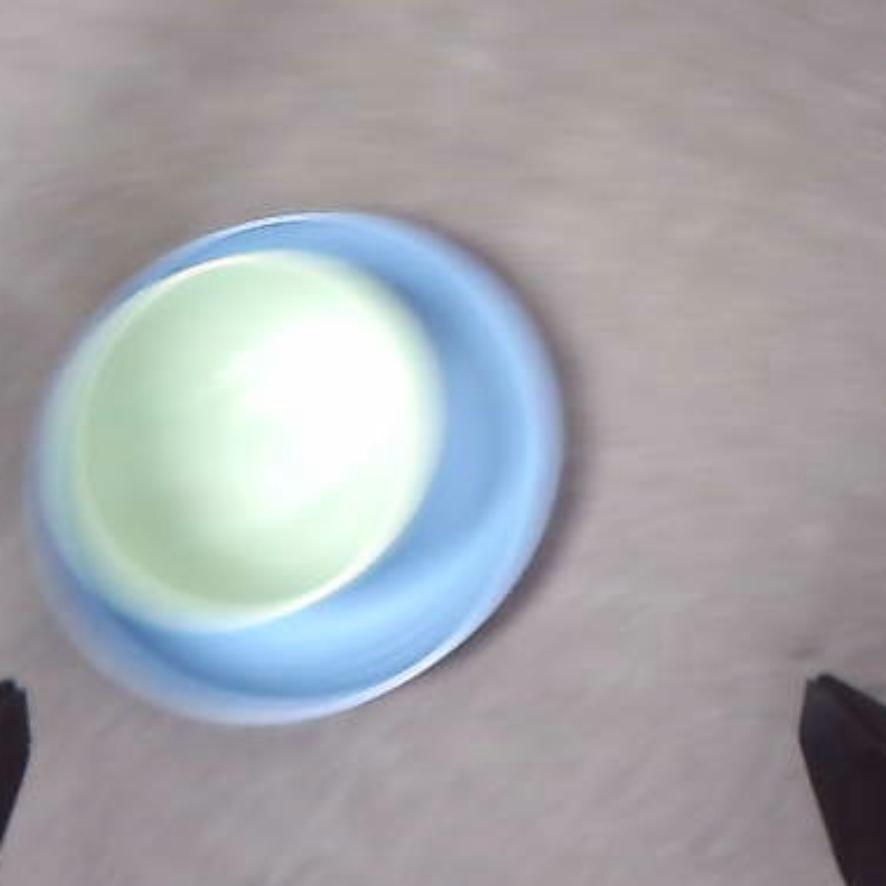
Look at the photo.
If a hook dragged the green bowl near (251, 417) horizontally until it lined up with the picture's centre, would it move right or left?

right

Which edge of the photo, right or left, is the green bowl near (251, 417) farther from?

right

